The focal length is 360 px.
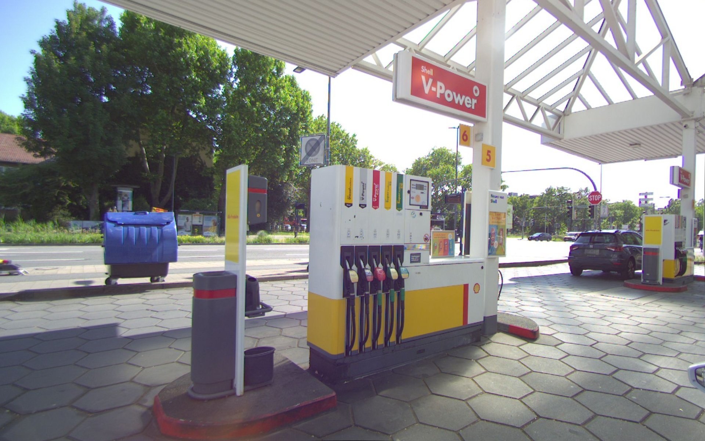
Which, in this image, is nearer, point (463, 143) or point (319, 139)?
point (463, 143)

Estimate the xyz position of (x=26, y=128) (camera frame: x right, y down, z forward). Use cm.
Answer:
(-2643, -728, 2908)

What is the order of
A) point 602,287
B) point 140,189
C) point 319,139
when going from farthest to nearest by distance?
1. point 140,189
2. point 319,139
3. point 602,287

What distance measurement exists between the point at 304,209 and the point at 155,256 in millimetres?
5324

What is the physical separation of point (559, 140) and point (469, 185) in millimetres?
12524

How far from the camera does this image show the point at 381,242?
139 inches

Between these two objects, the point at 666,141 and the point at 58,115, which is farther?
the point at 58,115

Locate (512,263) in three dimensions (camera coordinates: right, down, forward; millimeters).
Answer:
(6645, 1655, 15332)

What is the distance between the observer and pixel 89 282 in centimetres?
768

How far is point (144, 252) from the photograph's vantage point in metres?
7.20

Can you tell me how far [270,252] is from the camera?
1917 centimetres

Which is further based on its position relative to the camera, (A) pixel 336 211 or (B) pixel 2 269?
(B) pixel 2 269

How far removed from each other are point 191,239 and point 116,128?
15.4 metres

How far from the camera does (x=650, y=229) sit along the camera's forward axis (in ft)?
31.3

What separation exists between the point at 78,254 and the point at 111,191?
28342 mm

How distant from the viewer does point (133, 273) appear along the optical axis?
735cm

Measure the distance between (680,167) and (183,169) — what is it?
45303 mm

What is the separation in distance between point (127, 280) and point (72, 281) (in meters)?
1.75

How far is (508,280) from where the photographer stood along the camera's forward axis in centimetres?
951

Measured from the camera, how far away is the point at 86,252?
15.3m

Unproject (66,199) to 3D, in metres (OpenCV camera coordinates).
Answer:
(-27.75, -2.23, 34.76)

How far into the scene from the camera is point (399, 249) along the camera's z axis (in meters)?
3.75

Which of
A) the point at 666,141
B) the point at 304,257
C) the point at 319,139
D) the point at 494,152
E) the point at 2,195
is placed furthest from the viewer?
the point at 2,195
